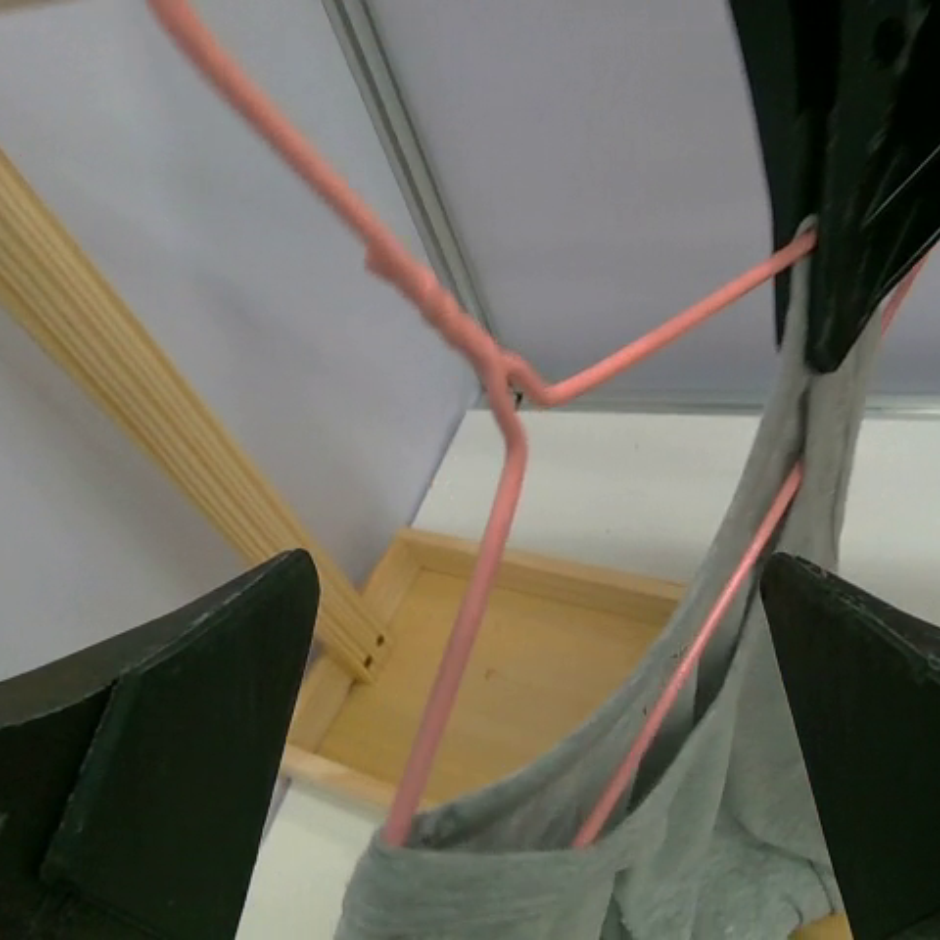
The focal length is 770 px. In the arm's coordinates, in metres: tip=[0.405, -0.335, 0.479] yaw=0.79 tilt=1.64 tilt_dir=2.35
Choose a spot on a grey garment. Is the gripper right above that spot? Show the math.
Grey garment: pixel (737, 833)
Where the gripper would land: below the image
Gap right in the image ≈ 0.017 m
Gap up in the image ≈ 0.078 m
Image right, in the arm's axes = (cos(yaw), sin(yaw)) = (cos(0.79), sin(0.79)) = (0.704, 0.710)
Image up, in the arm's axes = (-sin(yaw), cos(yaw)) = (-0.710, 0.704)
Move = gap right * image right + gap up * image up = 0.017 * (0.704, 0.710) + 0.078 * (-0.710, 0.704) = (-0.043, 0.067) m
New position = tip + move = (0.405, -0.335) + (-0.043, 0.067) = (0.362, -0.268) m
Distance to move = sqrt((-0.043)^2 + 0.067^2) = 0.080 m
Lined up (within 0.02 m)? 0.080 >= 0.02, so no
